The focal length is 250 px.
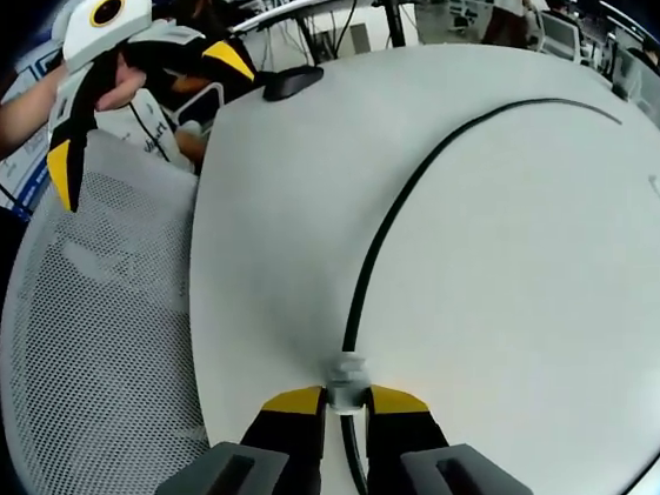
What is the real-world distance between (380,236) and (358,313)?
0.048m

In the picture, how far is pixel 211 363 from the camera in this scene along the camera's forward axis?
5.64 inches

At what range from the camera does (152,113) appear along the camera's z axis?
503mm

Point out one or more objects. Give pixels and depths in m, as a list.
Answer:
- gland (346, 373): 0.104 m

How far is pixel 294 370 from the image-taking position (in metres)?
0.129

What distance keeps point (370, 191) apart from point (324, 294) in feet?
0.276

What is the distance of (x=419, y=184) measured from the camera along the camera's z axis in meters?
0.173

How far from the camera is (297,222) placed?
18.3 cm

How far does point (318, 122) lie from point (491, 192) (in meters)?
0.189

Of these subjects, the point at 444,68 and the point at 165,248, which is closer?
the point at 165,248

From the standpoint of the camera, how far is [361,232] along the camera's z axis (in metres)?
0.164

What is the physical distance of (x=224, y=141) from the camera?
295 mm

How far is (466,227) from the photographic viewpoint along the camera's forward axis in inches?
5.73

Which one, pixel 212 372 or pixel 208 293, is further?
pixel 208 293

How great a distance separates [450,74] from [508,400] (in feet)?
1.251

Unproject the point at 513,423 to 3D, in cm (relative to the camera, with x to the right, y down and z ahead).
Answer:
(9.8, 9.1, 7.9)

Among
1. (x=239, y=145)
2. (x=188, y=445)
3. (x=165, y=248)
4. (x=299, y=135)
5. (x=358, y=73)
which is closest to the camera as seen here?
(x=188, y=445)

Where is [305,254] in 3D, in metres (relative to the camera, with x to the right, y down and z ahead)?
(-0.016, 0.005, 0.167)
